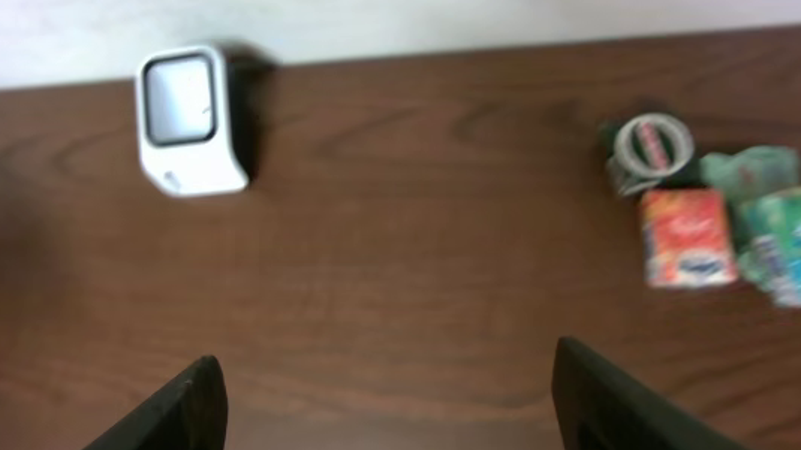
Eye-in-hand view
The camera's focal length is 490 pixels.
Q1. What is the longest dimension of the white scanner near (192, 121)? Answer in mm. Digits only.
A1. 137

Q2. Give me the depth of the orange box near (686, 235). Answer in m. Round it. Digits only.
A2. 0.37

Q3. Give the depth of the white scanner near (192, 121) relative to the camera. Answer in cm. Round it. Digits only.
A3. 44

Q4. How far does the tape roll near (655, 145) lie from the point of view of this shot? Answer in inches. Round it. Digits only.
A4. 16

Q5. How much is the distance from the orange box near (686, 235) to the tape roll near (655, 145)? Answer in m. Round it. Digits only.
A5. 0.08

